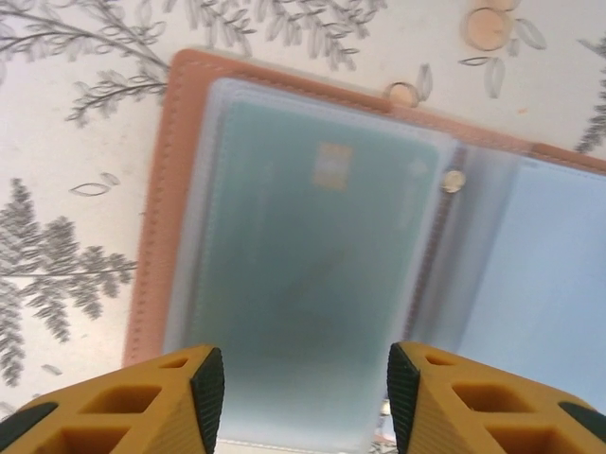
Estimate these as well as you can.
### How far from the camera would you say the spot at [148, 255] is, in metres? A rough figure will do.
0.11 metres

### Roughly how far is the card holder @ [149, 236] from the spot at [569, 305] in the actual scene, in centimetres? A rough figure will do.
13 centimetres

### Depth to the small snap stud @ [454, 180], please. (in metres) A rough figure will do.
0.11 metres

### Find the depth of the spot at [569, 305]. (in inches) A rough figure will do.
5 inches

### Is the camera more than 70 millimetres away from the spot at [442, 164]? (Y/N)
Y

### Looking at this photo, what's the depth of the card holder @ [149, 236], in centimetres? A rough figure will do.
10 centimetres

